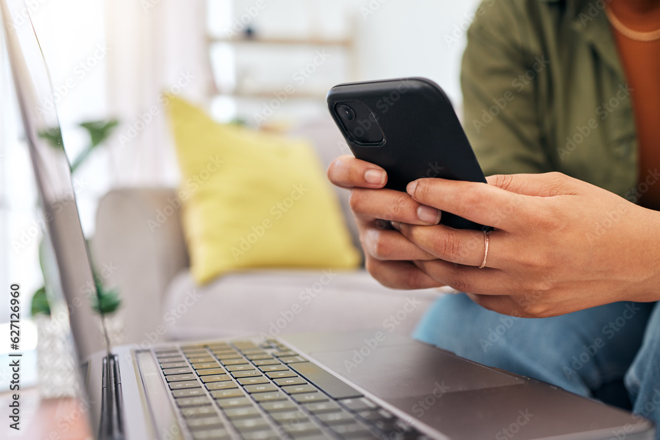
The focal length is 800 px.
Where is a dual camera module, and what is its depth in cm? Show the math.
Pixel: (360, 123)
Edges: (340, 103), (381, 145)
Size in the image = √((381 − 340)² + (145 − 103)²) = 59 px
Physical size ≈ 3.8 cm
Distance = focal length × physical size ÷ size in the image = 800 × 3.8 ÷ 59 = 51.5 cm
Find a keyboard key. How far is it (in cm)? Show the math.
Pixel: (325, 380)
Edges: (292, 363), (361, 396)
Size in the image = √((361 − 292)² + (396 − 363)²) = 76 px
Physical size ≈ 4.8 cm
Distance = focal length × physical size ÷ size in the image = 800 × 4.8 ÷ 76 = 50.5 cm
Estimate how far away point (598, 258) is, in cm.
52.3
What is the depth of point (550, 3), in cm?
71.2
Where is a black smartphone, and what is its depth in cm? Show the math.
Pixel: (406, 133)
Edges: (340, 84), (489, 228)
Size in the image = √((489 − 340)² + (228 − 84)²) = 207 px
Physical size ≈ 13.1 cm
Distance = focal length × physical size ÷ size in the image = 800 × 13.1 ÷ 207 = 50.6 cm
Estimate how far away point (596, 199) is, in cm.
52.1
